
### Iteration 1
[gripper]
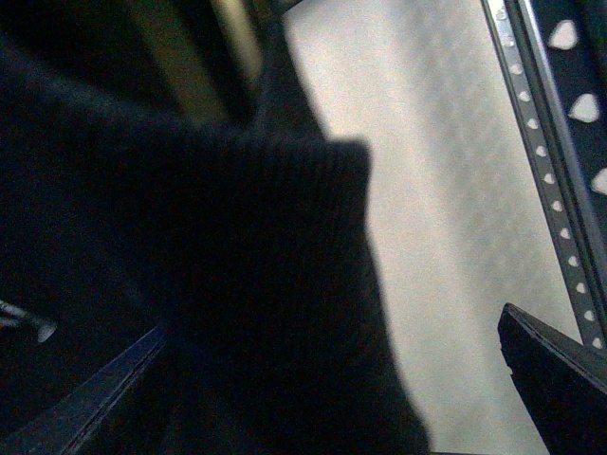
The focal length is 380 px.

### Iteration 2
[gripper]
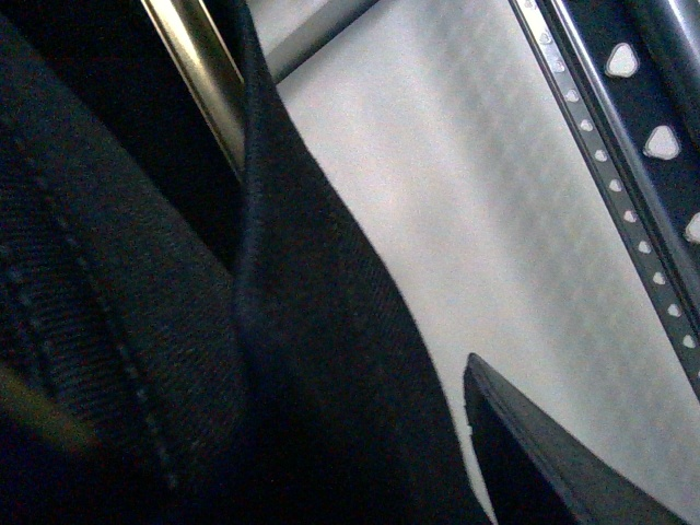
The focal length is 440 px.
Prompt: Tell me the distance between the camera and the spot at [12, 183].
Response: ~63 mm.

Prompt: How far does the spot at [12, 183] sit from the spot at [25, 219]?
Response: ~6 mm.

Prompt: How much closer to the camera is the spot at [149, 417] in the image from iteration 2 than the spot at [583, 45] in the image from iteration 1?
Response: 177 mm.

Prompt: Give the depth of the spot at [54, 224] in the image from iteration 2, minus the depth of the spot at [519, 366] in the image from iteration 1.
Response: -26 mm.

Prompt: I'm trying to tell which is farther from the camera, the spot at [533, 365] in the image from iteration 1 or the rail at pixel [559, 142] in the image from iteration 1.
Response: The rail at pixel [559, 142] in the image from iteration 1.

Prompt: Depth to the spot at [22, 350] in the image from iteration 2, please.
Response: ~60 mm.

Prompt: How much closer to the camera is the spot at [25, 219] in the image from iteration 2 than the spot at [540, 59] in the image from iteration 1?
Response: 193 mm.

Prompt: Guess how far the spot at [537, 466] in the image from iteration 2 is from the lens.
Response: ~71 mm.

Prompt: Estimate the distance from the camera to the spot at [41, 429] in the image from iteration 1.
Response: ~62 mm.

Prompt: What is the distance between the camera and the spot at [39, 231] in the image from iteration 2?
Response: ~64 mm.

